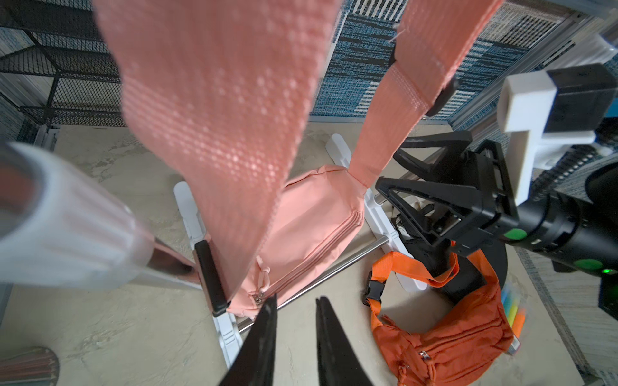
1. The black buckle at pixel <374, 290>, relative to the gripper: left side or right side?
right
2. How much approach distance remains between the fingertips and the black buckle at pixel <374, 290>?
25.0 centimeters
